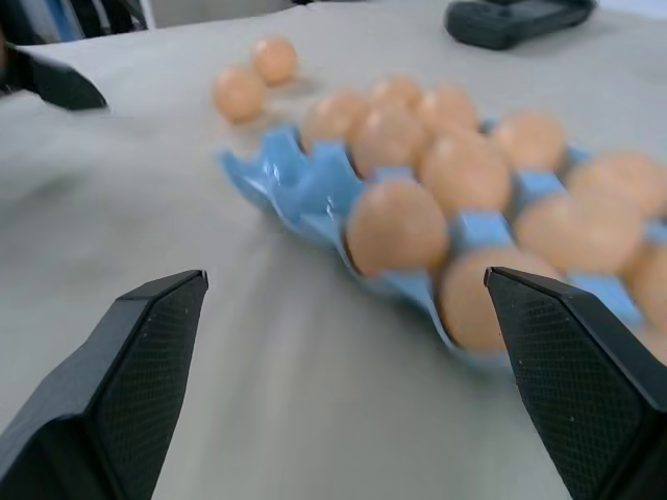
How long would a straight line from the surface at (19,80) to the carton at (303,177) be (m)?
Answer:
0.200 metres
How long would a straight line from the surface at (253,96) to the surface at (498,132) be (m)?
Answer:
0.192 metres
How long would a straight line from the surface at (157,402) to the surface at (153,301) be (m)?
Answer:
0.018 metres
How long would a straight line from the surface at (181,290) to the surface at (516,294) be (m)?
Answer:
0.073 metres
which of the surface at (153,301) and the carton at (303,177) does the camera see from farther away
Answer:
the carton at (303,177)
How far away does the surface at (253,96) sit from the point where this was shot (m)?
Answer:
0.326 metres
